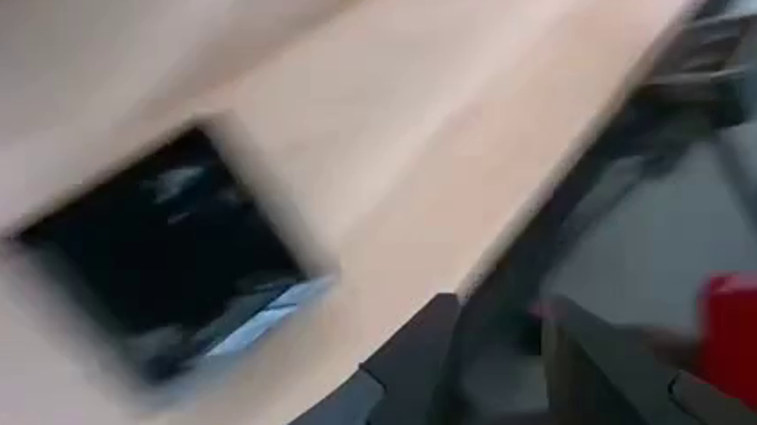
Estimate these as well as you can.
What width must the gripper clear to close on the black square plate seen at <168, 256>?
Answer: approximately 5.6 centimetres
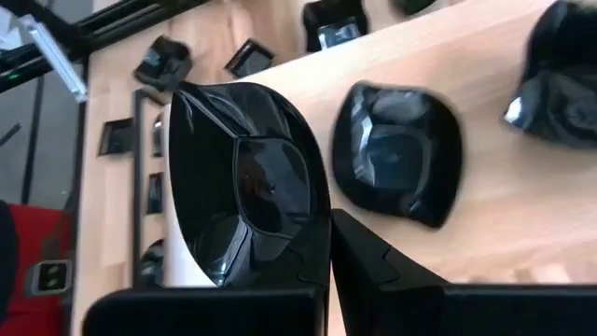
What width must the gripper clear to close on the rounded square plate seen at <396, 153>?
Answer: approximately 8.3 centimetres
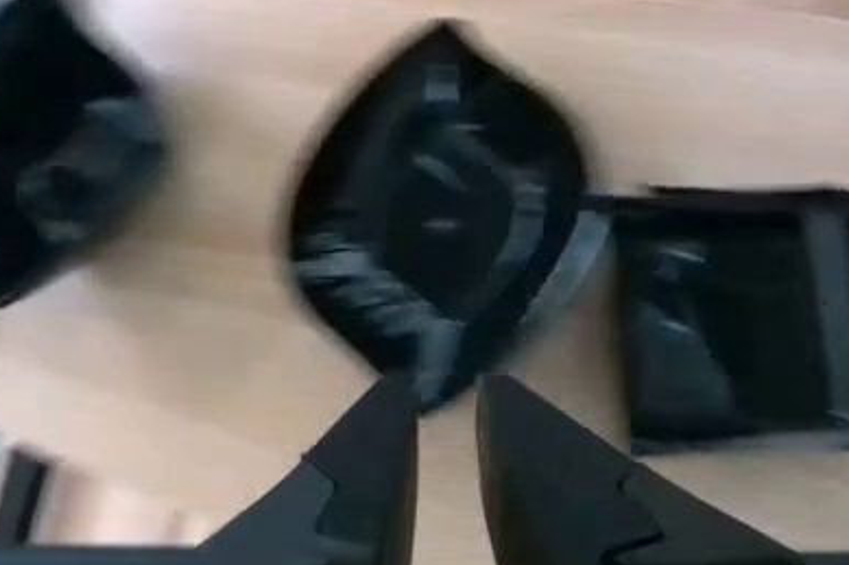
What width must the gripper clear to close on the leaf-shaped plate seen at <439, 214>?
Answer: approximately 8.7 centimetres
